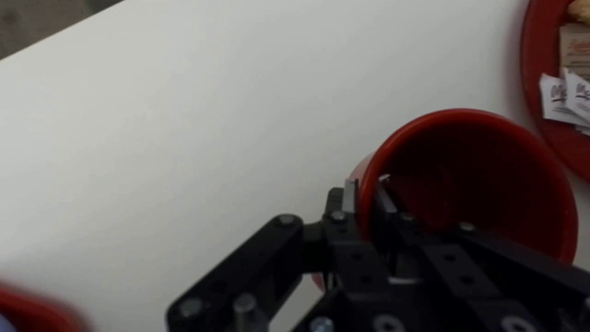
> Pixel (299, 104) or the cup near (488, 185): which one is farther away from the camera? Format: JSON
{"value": "pixel (299, 104)"}
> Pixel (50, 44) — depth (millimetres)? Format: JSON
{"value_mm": 298}
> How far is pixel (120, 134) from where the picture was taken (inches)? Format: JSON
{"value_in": 11.9}
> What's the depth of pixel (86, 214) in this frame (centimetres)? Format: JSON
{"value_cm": 30.3}
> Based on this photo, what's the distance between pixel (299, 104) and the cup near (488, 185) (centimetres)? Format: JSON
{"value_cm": 16.5}
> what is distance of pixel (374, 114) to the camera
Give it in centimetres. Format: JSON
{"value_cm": 30.7}
